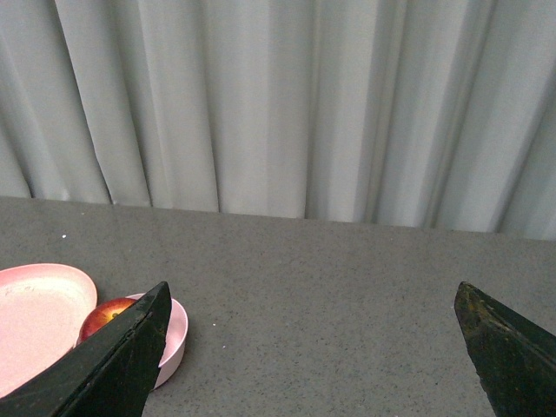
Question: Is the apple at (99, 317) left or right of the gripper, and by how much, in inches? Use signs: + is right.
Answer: -7.8

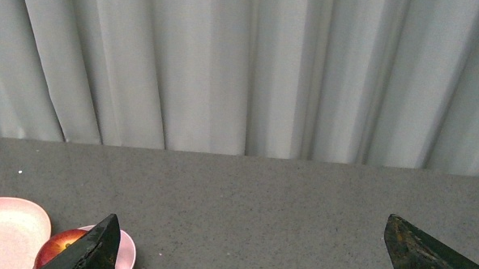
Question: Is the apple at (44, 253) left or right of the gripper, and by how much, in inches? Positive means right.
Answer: -8.2

